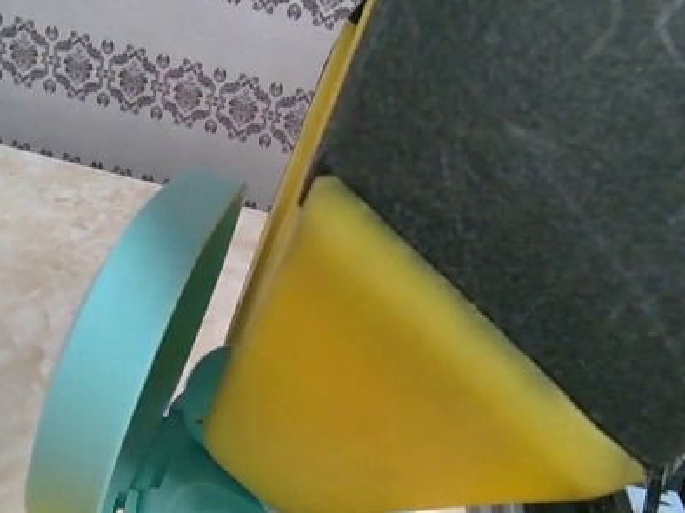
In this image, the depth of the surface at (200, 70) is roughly 28 inches.
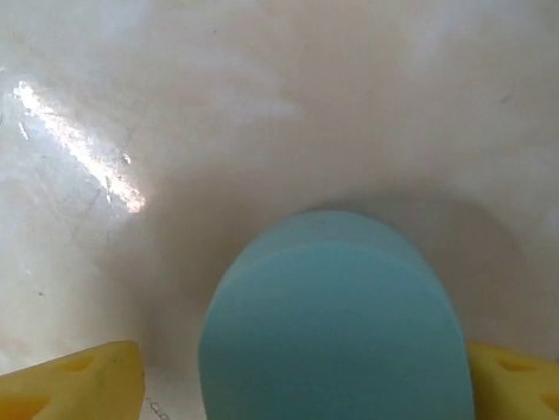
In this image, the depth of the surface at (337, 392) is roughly 3 inches.
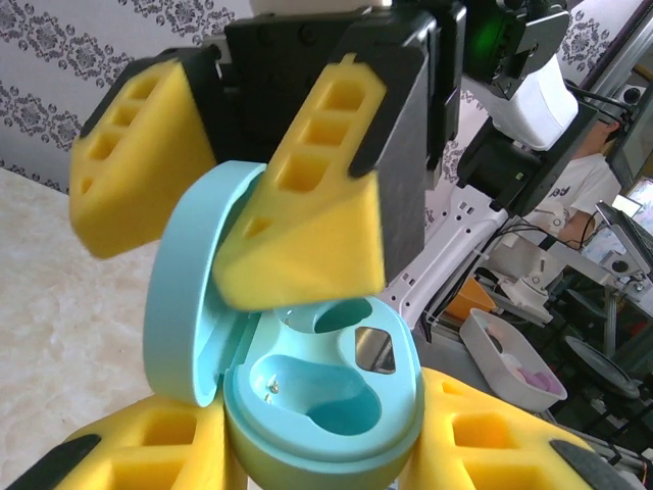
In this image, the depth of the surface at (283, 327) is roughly 4 inches.
